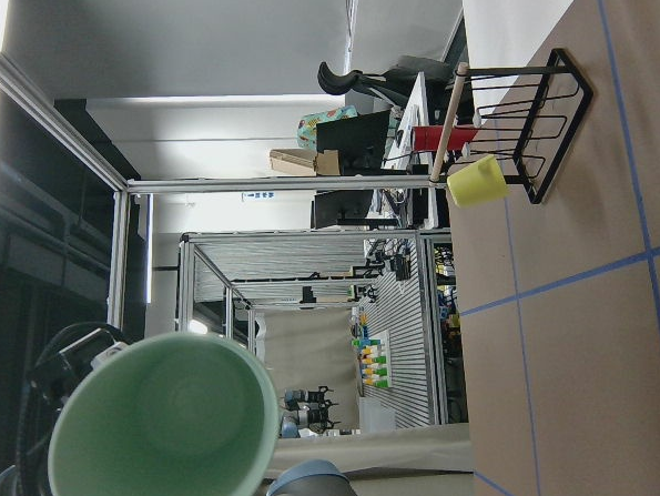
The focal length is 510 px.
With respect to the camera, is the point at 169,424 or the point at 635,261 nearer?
the point at 169,424

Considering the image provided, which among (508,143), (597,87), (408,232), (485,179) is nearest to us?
(597,87)

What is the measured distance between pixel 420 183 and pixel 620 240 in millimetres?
841

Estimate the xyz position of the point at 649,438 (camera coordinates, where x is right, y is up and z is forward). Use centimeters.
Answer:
(39.2, -23.4, 62.9)

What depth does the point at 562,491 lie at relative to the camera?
85.4 cm

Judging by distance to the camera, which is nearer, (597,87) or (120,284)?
(597,87)

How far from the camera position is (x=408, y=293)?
2329 mm

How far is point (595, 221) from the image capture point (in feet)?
2.391

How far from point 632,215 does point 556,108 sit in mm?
254

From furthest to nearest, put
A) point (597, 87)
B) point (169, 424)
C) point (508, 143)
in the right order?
point (508, 143), point (597, 87), point (169, 424)

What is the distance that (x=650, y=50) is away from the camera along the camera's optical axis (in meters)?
0.595

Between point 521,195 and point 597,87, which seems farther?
point 521,195

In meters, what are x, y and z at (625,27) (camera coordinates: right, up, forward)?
(0.370, 0.277, 0.639)

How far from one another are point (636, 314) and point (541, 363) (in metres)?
0.297

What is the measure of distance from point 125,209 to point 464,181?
95.3 centimetres

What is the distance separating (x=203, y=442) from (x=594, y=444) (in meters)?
0.689

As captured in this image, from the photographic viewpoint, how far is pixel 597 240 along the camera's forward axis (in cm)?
72.5

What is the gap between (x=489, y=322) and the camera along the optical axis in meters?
1.170

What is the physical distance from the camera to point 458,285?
1.394 meters

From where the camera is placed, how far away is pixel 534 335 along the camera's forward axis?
3.091 feet

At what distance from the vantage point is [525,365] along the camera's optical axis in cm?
98.6

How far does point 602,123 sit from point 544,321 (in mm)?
359

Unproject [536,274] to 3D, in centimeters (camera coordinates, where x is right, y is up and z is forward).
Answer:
(37.0, -4.8, 92.1)
